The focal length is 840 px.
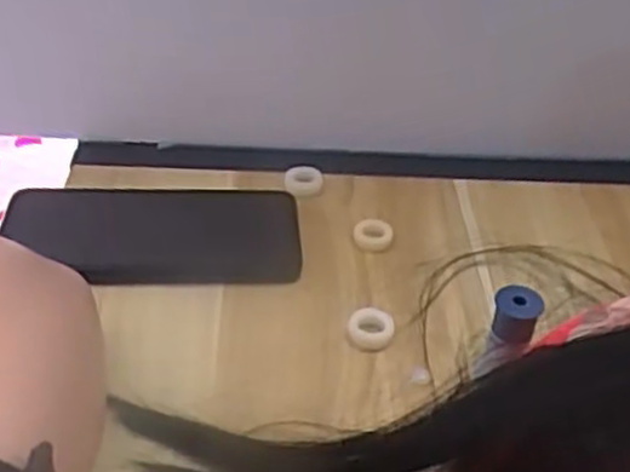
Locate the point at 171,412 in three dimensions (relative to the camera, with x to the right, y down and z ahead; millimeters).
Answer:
(-64, 79, 380)

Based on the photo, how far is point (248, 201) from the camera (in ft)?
1.678

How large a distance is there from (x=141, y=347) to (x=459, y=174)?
0.794 feet

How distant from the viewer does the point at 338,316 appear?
437 millimetres

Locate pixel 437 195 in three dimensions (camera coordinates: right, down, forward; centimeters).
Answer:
(7.7, -2.6, 52.8)

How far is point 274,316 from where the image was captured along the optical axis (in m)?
0.439

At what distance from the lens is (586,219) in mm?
544

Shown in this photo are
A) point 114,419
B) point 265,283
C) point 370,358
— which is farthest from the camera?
point 265,283

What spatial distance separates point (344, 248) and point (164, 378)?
5.63 inches

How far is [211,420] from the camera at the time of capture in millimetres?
376

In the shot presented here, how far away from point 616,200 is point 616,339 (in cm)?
29.5

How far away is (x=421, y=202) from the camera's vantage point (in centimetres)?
52.4

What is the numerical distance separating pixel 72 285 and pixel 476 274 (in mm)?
225

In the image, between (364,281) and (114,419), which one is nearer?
(114,419)

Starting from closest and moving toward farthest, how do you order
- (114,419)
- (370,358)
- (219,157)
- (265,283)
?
(114,419) < (370,358) < (265,283) < (219,157)

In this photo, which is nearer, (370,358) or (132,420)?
(132,420)

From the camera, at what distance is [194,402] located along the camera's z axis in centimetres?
38.3

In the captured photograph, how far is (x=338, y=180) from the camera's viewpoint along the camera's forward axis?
1.757ft

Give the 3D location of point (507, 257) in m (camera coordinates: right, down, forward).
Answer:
(0.111, 0.012, 0.486)

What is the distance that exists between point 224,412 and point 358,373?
0.222ft

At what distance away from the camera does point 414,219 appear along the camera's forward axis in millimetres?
510

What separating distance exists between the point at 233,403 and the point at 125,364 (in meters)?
0.056

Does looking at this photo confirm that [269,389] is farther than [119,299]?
No
